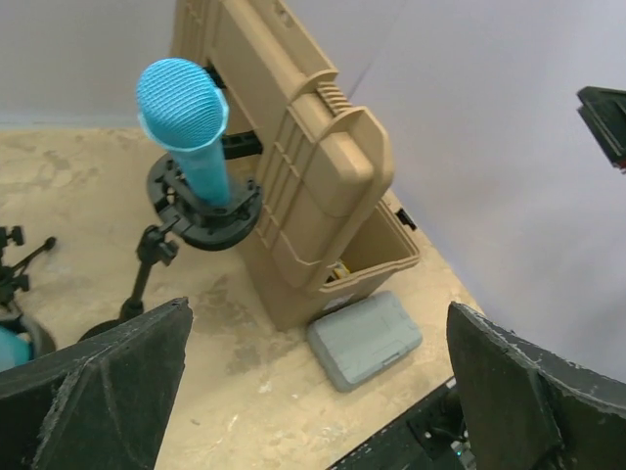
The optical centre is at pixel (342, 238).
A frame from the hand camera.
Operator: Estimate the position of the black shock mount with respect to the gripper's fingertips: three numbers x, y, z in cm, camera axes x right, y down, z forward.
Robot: (-11.1, -5.2, 21.6)
